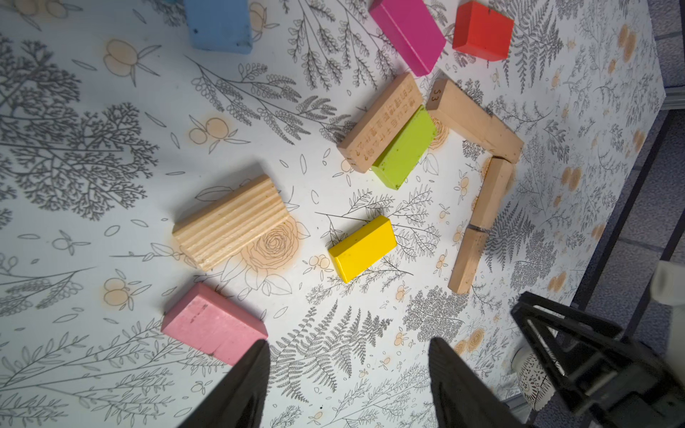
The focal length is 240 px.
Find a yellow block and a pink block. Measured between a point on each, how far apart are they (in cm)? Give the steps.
Yellow block: at (361, 248), depth ~ 19.9 cm
Pink block: at (213, 322), depth ~ 15.2 cm
Gap across the image ~ 10.4 cm
Depth gap = 19.9 - 15.2 = 4.7 cm
Total distance = sqrt(gap across the image**2 + depth gap**2) = sqrt(10.4**2 + 4.7**2) = 11.4 cm
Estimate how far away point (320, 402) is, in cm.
24.1
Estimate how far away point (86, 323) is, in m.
0.133
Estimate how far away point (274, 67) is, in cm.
14.6
